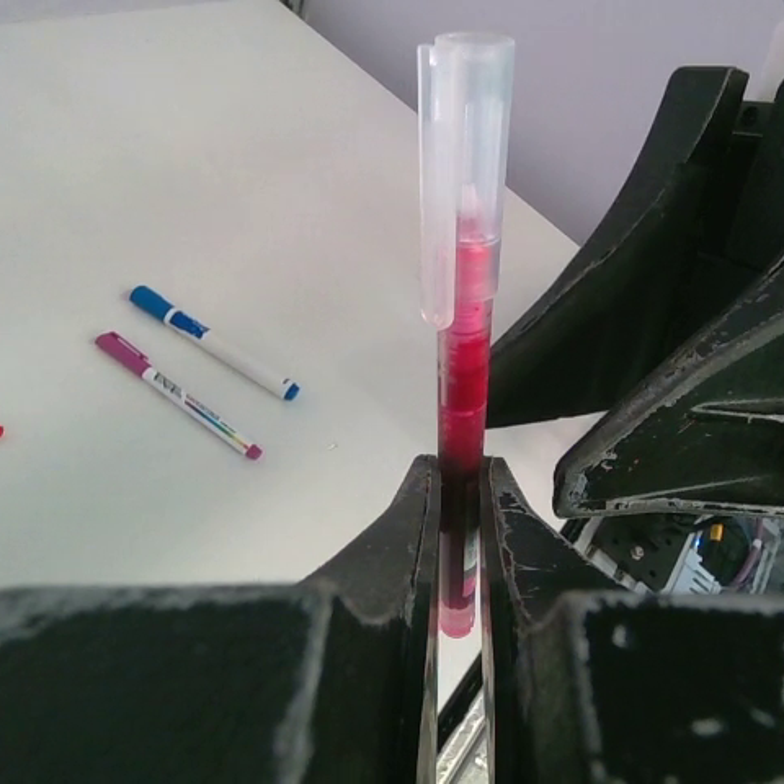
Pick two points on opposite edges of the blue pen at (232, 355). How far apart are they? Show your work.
Actual size ≈ 14.4 cm
Edge pixels: (134, 291), (295, 396)
Apparent size = √((295 − 134)² + (396 − 291)²) = 192 px
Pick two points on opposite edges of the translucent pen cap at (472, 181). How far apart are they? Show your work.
Actual size ≈ 1.3 cm
Edge pixels: (420, 181), (503, 181)
Apparent size = 503 − 420 = 83 px
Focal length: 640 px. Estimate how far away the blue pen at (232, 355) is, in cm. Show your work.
Depth = focal length × actual size / apparent size = 640 × 14.4 / 192 = 48.0 cm
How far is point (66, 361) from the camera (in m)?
0.432
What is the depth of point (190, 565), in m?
0.391
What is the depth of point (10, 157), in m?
0.510
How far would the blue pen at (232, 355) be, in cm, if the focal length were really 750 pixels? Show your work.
Depth = focal length × actual size / apparent size = 750 × 14.4 / 192 = 56.2 cm
